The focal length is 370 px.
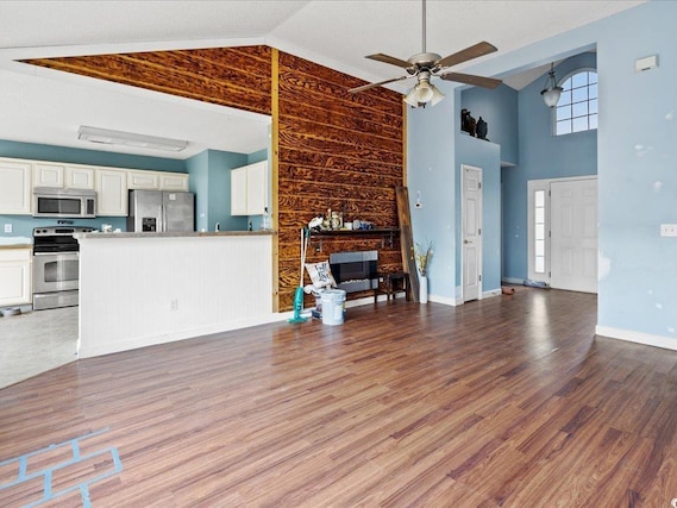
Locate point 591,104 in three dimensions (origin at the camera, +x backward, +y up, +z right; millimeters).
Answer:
(-6796, 2719, 4595)

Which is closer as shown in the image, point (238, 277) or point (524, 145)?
point (238, 277)

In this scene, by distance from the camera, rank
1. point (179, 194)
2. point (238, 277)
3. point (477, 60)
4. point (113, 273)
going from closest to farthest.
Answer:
point (113, 273) < point (238, 277) < point (477, 60) < point (179, 194)

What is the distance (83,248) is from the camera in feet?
10.5

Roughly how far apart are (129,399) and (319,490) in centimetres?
159

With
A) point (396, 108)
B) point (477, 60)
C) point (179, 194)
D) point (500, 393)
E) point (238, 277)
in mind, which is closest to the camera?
point (500, 393)

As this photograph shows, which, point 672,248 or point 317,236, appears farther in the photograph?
point 317,236

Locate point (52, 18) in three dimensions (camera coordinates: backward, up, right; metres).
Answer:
(-2.65, 1.71, -2.07)

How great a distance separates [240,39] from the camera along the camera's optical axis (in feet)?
13.7

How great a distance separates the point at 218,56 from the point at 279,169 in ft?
4.50

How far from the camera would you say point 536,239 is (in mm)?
7515

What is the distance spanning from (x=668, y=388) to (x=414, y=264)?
3599 millimetres

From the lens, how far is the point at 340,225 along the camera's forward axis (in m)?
5.09

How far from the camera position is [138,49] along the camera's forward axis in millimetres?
3522

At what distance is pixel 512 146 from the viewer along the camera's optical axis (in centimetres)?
764

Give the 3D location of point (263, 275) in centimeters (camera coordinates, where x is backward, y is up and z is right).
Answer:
(-448, -26, -91)

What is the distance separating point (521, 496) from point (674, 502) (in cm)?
60

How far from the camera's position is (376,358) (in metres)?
3.22

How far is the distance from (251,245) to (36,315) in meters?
3.45

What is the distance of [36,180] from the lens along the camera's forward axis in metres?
5.92

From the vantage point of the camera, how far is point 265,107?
444cm

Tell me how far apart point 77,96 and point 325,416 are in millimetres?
4595
